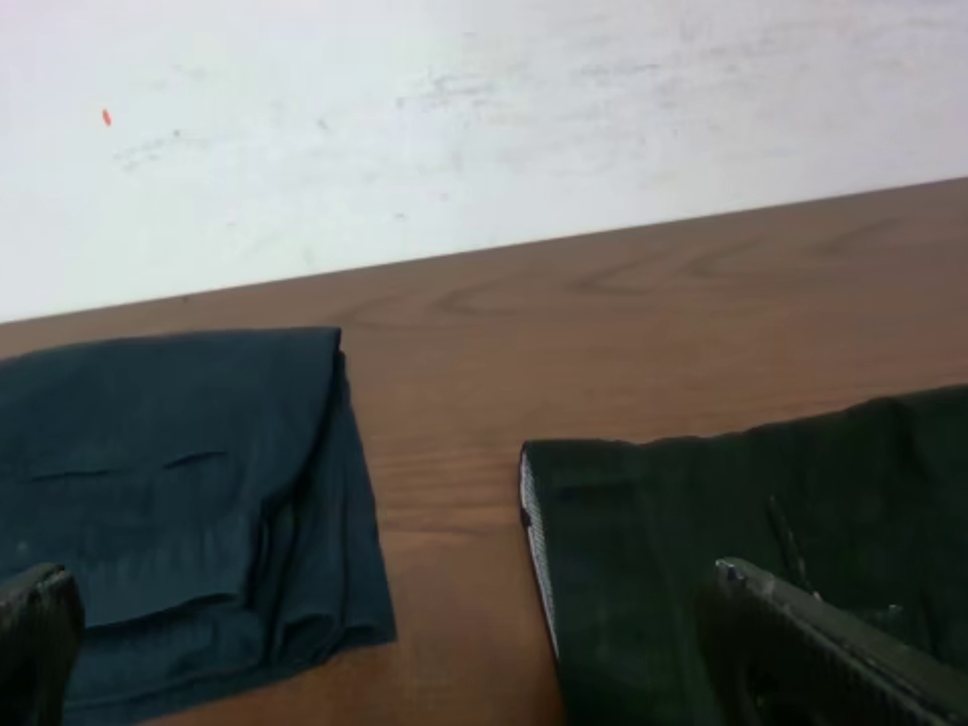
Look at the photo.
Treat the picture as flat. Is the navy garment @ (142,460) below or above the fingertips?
Above
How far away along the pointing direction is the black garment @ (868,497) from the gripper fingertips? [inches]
6.3 inches
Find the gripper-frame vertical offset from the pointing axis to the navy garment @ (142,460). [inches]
Down 4.4 inches
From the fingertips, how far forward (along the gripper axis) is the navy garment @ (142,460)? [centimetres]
19.4 centimetres
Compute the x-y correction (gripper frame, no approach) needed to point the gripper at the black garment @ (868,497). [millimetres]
Right 210 millimetres, down 107 millimetres
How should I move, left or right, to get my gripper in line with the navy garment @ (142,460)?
Left
